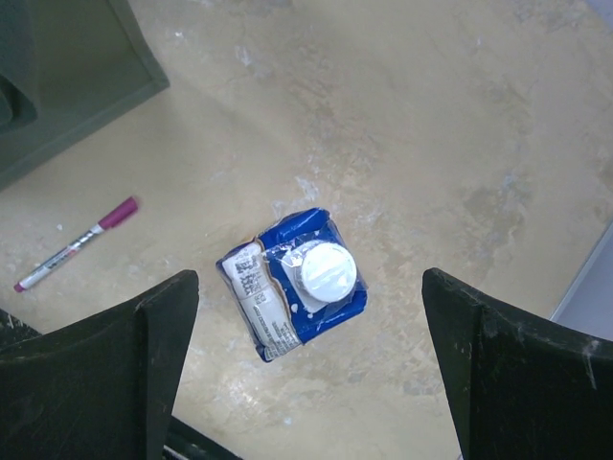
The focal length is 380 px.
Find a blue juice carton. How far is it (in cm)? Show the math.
Pixel: (297, 285)
Endpoints: (239, 309), (348, 252)
Size in pixels = sqrt((348 - 239)**2 + (309 - 252)**2) = 123 px
Physical size ~ 6.2 cm
Distance = focal length * physical size / size in pixels = 380 * 6.2 / 123 = 19.2 cm
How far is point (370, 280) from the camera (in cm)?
43.8
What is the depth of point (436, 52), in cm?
44.7
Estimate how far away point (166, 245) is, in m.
0.397
